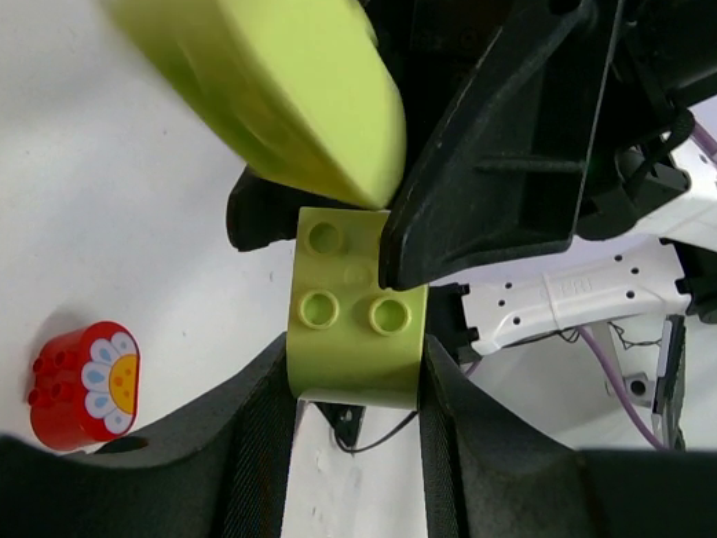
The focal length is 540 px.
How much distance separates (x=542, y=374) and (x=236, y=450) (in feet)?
3.720

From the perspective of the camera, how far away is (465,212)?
12.1cm

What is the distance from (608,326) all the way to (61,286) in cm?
82.8

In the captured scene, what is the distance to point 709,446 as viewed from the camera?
1.104 m

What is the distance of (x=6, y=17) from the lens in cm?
32.9

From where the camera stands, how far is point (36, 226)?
12.06 inches

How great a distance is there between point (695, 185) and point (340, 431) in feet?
1.199

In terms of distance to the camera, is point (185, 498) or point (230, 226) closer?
point (185, 498)

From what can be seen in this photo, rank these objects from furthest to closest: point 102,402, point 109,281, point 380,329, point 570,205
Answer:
point 109,281 > point 102,402 > point 570,205 > point 380,329

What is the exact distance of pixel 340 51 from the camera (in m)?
0.080

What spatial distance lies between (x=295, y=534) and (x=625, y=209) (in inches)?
13.48

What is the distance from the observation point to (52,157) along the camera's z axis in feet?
1.081

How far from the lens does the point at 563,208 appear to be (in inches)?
5.79

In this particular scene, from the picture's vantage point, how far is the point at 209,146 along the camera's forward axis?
484 millimetres

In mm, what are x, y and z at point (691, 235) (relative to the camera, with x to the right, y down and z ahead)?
(238, -24, 374)

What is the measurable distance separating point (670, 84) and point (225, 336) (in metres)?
0.342

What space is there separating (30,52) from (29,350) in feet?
0.610

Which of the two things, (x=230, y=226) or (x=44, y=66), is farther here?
(x=44, y=66)

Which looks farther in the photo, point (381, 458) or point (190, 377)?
point (381, 458)

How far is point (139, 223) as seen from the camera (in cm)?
37.9

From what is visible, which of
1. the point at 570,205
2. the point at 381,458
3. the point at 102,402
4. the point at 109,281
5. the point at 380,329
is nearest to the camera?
the point at 380,329

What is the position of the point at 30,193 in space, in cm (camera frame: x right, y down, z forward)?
(-18.4, -4.3, 30.9)

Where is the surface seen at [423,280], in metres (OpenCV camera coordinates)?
(0.013, 0.002, 0.110)
